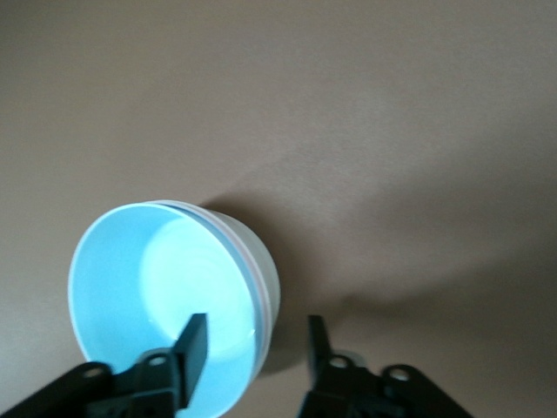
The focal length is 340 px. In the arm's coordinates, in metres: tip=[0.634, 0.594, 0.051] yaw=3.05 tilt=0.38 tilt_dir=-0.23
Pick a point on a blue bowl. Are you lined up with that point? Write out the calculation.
Blue bowl: pixel (165, 295)
Going straight down, the gripper lands at: (258, 333)
Error right in the picture ≈ -0.089 m
Error up in the picture ≈ -0.003 m
Picture right, in the arm's axes = (cos(yaw), sin(yaw)) = (cos(3.05), sin(3.05)) = (-0.996, 0.091)
Picture up, in the arm's axes = (-sin(yaw), cos(yaw)) = (-0.091, -0.996)
Move = error right · picture right + error up · picture up = -0.089 · (-0.996, 0.091) + (-0.003) · (-0.091, -0.996) = (0.089, -0.005) m
New position = tip + move = (0.634, 0.594) + (0.089, -0.005) = (0.723, 0.589) m
Distance to move = √(0.089² + (-0.005)²) = 0.089 m
Lined up (within 0.02 m)? 0.089 ≥ 0.02, so no
